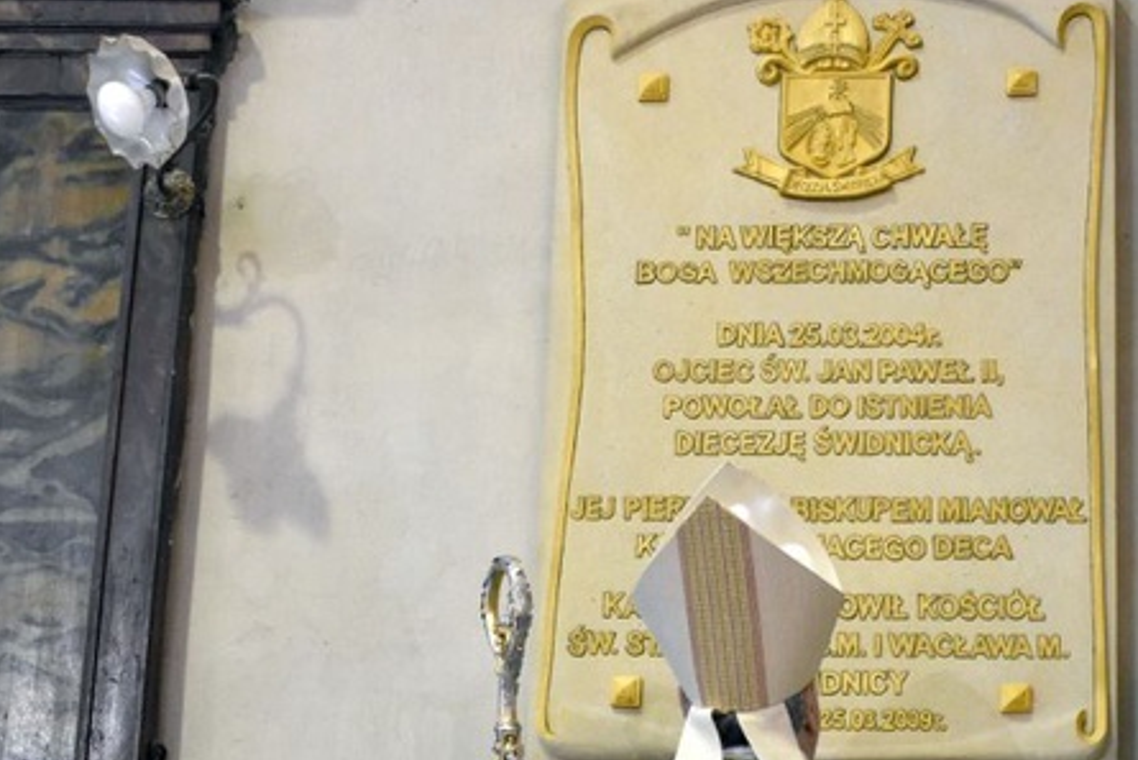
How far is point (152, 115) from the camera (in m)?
5.13
